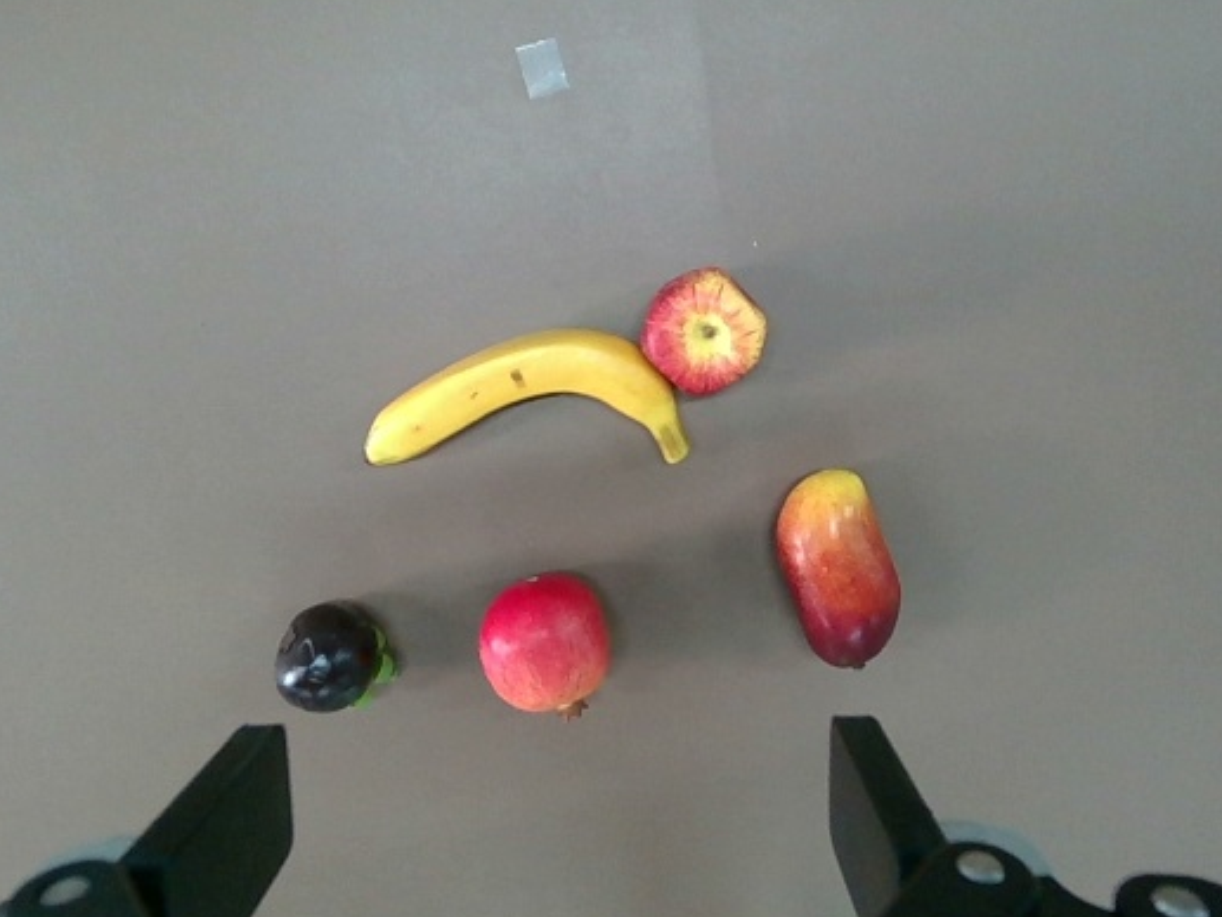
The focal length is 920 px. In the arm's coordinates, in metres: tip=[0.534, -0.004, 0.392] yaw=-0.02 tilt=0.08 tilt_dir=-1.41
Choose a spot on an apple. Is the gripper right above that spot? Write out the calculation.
Apple: at (703, 329)
Going straight down, the gripper lands at: (596, 394)
Offset right in the image ≈ 0.058 m
Offset up in the image ≈ 0.039 m
Image right, in the arm's axes = (cos(yaw), sin(yaw)) = (cos(-0.02), sin(-0.02)) = (1.000, -0.020)
Image up, in the arm's axes = (-sin(yaw), cos(yaw)) = (0.020, 1.000)
Move = offset right * image right + offset up * image up = 0.058 * (1.000, -0.020) + 0.039 * (0.020, 1.000) = (0.059, 0.038) m
Goal = tip + move = (0.534, -0.004) + (0.059, 0.038) = (0.593, 0.034) m
Distance to move = sqrt(0.059^2 + 0.038^2) = 0.070 m
Lined up (within 0.02 m)? 0.070 >= 0.02, so no
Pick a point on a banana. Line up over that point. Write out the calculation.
Banana: at (561, 360)
Going straight down, the gripper lands at: (596, 394)
Offset right in the image ≈ -0.019 m
Offset up in the image ≈ 0.021 m
Image right, in the arm's axes = (cos(yaw), sin(yaw)) = (cos(-0.02), sin(-0.02)) = (1.000, -0.020)
Image up, in the arm's axes = (-sin(yaw), cos(yaw)) = (0.020, 1.000)
Move = offset right * image right + offset up * image up = -0.019 * (1.000, -0.020) + 0.021 * (0.020, 1.000) = (-0.019, 0.021) m
Goal = tip + move = (0.534, -0.004) + (-0.019, 0.021) = (0.515, 0.017) m
Distance to move = sqrt((-0.019)^2 + 0.021^2) = 0.028 m
Lined up to begin with (within 0.02 m)? 0.028 >= 0.02, so no
